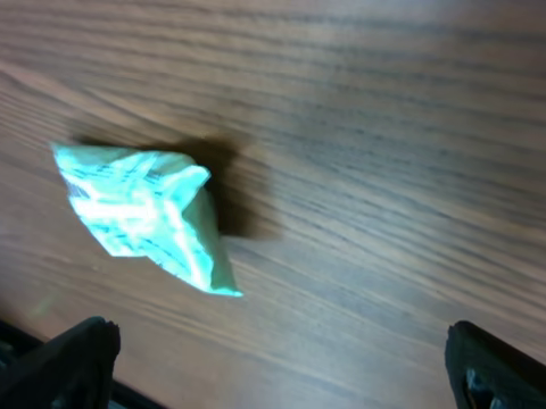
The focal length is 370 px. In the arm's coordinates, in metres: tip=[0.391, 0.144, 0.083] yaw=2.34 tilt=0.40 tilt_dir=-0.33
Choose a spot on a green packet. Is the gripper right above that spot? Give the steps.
Green packet: pixel (138, 194)
Spot straight below the gripper: (359, 176)
Offset right in the image ≈ -0.100 m
Offset up in the image ≈ -0.016 m
Image right, in the arm's axes = (cos(yaw), sin(yaw)) = (cos(2.34), sin(2.34)) = (-0.696, 0.718)
Image up, in the arm's axes = (-sin(yaw), cos(yaw)) = (-0.718, -0.696)
Move = offset right × image right + offset up × image up = -0.100 × (-0.696, 0.718) + (-0.016) × (-0.718, -0.696) = (0.081, -0.061) m
New position = tip + move = (0.391, 0.144) + (0.081, -0.061) = (0.472, 0.083) m
Length of the move = √(0.081² + (-0.061)²) = 0.101 m
Lined up (within 0.02 m)? 0.101 ≥ 0.02, so no
